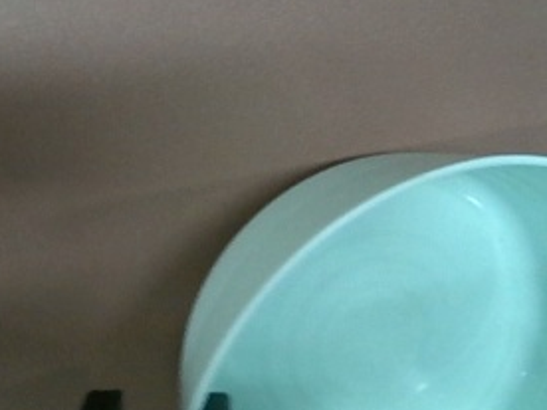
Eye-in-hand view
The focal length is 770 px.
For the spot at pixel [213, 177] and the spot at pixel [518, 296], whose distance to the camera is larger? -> The spot at pixel [518, 296] lies farther out.
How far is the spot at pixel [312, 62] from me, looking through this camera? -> 0.178 m or so.
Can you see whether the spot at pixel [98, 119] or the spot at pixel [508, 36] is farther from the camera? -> The spot at pixel [508, 36] is farther.
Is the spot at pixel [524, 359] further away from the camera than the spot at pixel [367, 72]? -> yes
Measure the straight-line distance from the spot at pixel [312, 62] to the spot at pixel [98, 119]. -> About 0.051 m.
